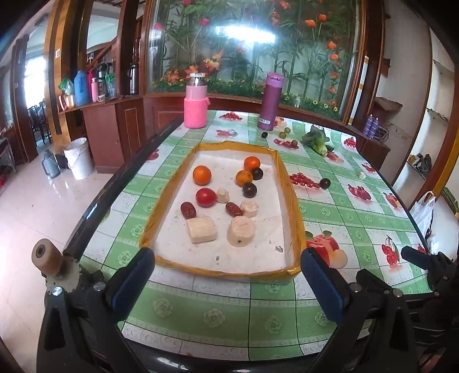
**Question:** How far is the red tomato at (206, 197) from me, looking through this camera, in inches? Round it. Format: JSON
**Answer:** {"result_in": 10}

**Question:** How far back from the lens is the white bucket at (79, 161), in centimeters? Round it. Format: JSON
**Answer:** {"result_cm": 127}

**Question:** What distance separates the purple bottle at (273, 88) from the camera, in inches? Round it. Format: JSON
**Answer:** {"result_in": 20}

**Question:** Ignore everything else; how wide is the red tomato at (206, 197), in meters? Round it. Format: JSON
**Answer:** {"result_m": 0.03}

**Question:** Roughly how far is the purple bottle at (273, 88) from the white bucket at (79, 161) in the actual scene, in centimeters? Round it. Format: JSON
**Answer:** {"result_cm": 179}

